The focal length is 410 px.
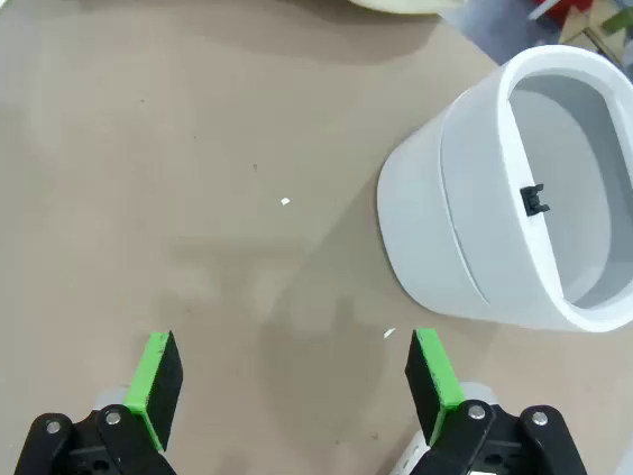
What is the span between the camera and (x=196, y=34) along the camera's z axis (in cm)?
24.9

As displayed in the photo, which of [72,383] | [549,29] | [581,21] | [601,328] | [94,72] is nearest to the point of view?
[601,328]

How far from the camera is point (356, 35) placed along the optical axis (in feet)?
0.898

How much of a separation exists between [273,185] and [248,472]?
0.184m

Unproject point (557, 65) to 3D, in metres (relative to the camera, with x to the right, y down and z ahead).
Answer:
(0.113, -0.082, 0.157)

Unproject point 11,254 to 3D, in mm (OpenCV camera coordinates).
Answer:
(-196, 10, 211)

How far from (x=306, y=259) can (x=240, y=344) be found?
0.215 ft

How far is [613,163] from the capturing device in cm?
18.6

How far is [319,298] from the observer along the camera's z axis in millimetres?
250

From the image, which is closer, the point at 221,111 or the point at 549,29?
the point at 221,111

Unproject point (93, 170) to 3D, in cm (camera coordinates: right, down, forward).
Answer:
(-14.0, -4.2, 22.8)

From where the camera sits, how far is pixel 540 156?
0.239 meters

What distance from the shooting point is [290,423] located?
9.37 inches

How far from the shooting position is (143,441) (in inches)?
3.35

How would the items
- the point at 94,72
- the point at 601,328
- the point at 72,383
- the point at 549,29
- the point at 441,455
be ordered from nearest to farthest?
1. the point at 441,455
2. the point at 601,328
3. the point at 72,383
4. the point at 94,72
5. the point at 549,29

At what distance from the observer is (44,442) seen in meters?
0.077

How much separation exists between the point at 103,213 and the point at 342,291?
6.18 inches

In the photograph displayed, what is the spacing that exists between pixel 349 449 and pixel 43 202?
0.255 meters

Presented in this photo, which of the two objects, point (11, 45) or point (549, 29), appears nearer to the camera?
point (11, 45)

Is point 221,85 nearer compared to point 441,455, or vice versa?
point 441,455

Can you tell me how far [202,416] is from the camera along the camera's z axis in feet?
0.746

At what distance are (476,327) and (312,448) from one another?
0.141 metres

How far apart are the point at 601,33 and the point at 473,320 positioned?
1477 mm
